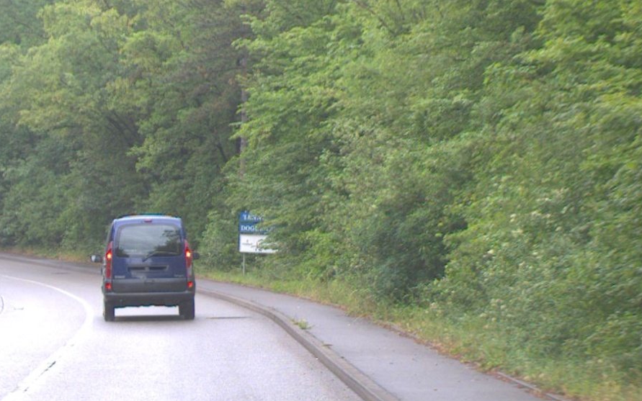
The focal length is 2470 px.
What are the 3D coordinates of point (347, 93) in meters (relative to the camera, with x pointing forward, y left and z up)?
(54.91, -0.58, 2.36)

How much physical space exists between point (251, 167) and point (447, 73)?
24819mm

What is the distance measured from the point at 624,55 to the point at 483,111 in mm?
11538

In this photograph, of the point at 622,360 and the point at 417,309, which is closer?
the point at 622,360

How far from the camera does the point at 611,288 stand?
903 inches

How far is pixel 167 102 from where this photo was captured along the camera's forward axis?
79278mm

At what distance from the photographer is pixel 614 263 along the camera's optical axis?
78.0 ft

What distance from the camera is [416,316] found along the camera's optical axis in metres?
37.5

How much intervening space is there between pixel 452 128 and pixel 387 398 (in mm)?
21893

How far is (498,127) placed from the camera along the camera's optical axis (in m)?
38.7

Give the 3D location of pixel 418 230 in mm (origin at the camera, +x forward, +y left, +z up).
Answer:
(37693, -1491, -462)

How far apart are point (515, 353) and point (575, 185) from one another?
2.70 m

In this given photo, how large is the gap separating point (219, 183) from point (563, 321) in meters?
54.5

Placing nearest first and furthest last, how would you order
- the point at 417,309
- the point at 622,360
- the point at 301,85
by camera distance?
1. the point at 622,360
2. the point at 417,309
3. the point at 301,85

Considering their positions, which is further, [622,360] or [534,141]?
[534,141]

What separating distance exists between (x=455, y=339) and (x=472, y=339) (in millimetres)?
769

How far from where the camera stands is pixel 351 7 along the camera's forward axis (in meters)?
63.1

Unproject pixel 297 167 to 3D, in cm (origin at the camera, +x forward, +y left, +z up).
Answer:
(6784, 63, 91)

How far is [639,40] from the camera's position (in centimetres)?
2847

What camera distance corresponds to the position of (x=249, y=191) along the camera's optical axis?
76.4 meters

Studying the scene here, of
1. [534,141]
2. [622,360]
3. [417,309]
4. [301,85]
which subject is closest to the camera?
[622,360]

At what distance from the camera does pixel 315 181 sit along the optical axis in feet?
209
